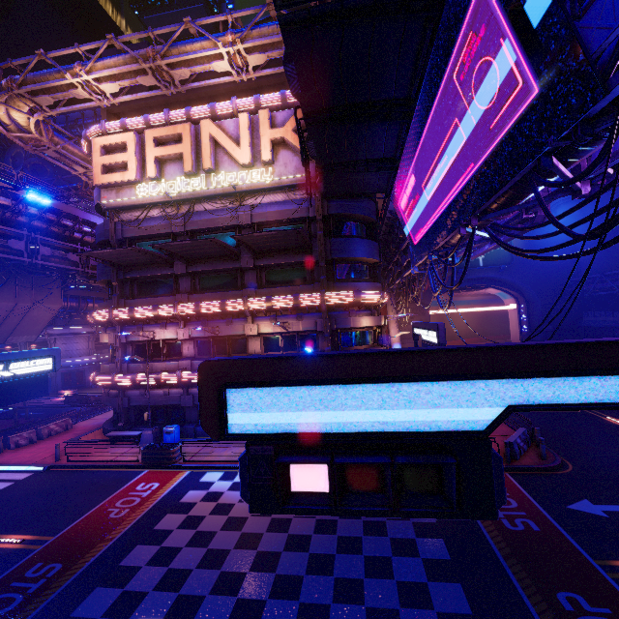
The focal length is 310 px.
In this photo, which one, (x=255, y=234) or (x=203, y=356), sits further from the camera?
(x=203, y=356)

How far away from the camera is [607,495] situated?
12539 mm

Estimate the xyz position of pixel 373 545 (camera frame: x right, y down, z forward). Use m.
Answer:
(2.21, 8.11, 10.66)

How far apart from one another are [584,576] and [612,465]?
350 inches

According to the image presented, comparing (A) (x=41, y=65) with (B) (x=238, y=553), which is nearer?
(B) (x=238, y=553)

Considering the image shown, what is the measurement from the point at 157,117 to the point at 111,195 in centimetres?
643

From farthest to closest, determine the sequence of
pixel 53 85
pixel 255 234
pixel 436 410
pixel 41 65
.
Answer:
pixel 41 65 > pixel 53 85 > pixel 255 234 > pixel 436 410

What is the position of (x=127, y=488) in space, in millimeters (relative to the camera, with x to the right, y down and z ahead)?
(-9186, 9040, 15594)

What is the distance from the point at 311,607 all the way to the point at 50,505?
1365 centimetres

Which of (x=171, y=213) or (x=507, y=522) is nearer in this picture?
(x=507, y=522)

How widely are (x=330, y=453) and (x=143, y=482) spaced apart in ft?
57.2

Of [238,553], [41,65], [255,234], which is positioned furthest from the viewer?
[41,65]

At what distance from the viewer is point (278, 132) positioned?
19.7m

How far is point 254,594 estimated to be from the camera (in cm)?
901

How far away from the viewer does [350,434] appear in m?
3.23

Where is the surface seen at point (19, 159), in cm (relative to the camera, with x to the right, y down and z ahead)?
(-4539, -2357, 4850)

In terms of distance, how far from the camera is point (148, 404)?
21.2 meters

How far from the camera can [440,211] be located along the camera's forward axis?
40.3ft

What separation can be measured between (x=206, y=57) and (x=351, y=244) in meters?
14.6

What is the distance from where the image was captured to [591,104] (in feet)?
16.1

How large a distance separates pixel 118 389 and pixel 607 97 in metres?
26.9

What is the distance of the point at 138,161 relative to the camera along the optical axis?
70.1 feet

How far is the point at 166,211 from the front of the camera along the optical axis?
73.0 feet
